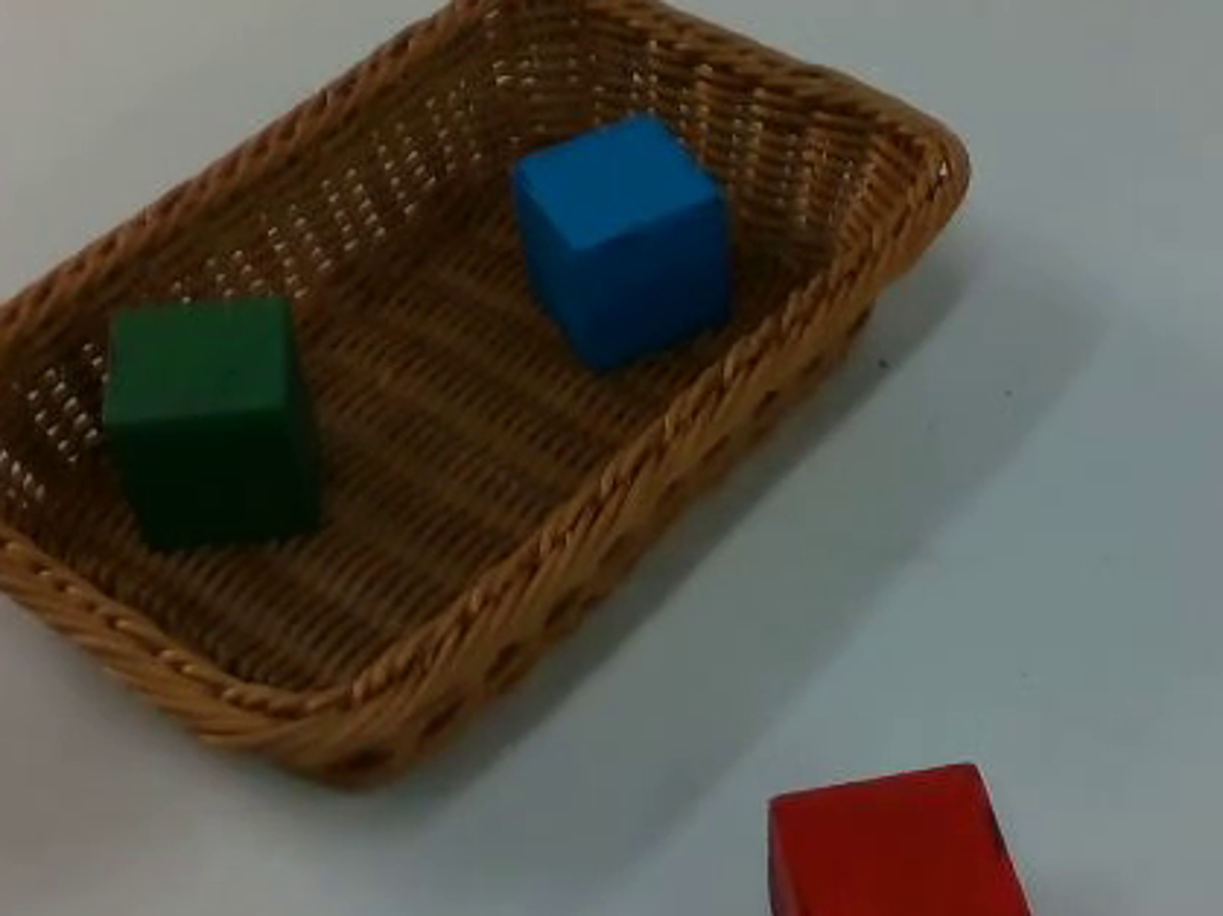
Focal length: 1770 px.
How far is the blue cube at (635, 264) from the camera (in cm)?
53.5
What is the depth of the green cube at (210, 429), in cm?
50.6
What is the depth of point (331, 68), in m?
0.691
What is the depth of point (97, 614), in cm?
43.6
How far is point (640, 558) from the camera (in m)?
0.516
